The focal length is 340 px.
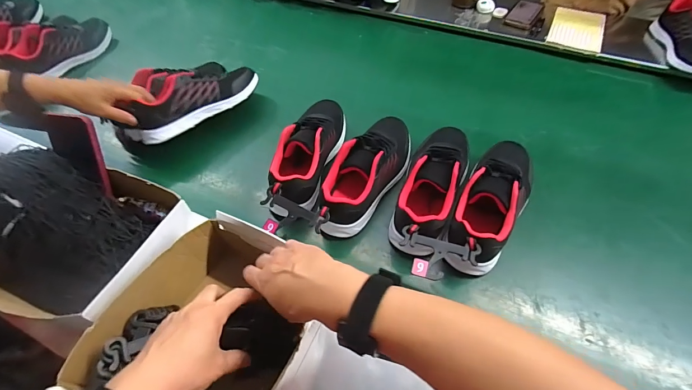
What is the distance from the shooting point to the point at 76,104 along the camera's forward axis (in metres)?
0.581

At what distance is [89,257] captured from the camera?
0.444 metres

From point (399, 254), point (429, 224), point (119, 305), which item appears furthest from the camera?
point (399, 254)

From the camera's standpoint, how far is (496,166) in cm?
54.6

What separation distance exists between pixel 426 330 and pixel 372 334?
0.041 meters

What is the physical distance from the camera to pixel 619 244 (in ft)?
1.776

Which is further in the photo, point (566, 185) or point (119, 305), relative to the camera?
point (566, 185)

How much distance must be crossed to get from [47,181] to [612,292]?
0.813m

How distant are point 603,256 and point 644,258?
0.239ft

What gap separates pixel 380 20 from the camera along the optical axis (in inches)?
41.46

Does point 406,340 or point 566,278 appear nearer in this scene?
point 406,340

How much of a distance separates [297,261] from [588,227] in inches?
19.09

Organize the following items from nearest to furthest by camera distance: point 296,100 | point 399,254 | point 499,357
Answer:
point 499,357, point 399,254, point 296,100

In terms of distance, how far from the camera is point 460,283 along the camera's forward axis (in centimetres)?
50.7

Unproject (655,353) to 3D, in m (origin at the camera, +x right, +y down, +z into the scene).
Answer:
(0.405, 0.207, 0.444)

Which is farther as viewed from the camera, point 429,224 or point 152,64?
point 152,64

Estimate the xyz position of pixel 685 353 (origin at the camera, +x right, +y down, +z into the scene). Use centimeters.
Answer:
(44.9, 21.0, 44.8)

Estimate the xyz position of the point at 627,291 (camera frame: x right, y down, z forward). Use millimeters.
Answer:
(419, 143, 504)

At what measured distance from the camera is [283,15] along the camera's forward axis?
40.85 inches

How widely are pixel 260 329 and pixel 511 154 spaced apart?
0.484m

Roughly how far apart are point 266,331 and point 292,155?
305mm

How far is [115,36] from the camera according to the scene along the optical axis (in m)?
0.927

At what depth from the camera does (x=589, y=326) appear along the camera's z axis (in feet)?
1.524
